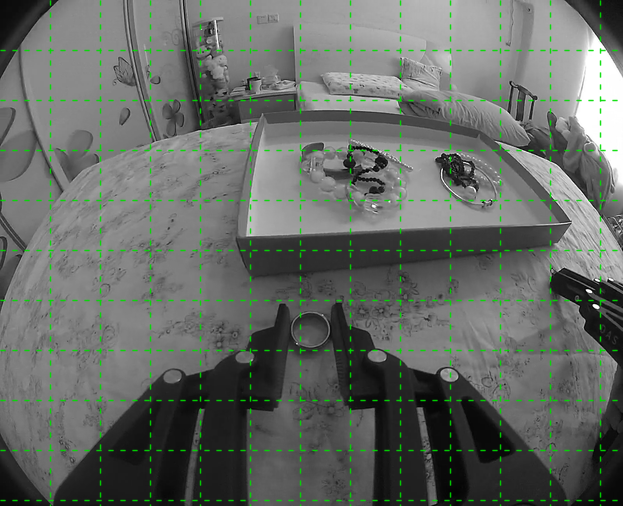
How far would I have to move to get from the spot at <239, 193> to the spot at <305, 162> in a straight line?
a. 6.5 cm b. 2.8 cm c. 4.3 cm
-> a. 6.5 cm
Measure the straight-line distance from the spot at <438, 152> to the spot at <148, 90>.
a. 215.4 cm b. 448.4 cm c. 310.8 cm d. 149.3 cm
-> d. 149.3 cm
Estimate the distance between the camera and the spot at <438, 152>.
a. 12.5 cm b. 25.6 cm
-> b. 25.6 cm
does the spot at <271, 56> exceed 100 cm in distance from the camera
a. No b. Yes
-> b. Yes
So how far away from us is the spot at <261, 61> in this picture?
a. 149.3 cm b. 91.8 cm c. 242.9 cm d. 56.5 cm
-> a. 149.3 cm
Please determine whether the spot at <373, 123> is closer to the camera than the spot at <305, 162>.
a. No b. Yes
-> a. No
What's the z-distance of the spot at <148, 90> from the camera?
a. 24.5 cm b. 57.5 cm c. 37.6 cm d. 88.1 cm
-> d. 88.1 cm
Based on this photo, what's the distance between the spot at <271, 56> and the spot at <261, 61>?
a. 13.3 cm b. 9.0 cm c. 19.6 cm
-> b. 9.0 cm
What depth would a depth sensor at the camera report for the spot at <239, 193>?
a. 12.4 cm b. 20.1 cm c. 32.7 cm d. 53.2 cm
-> b. 20.1 cm
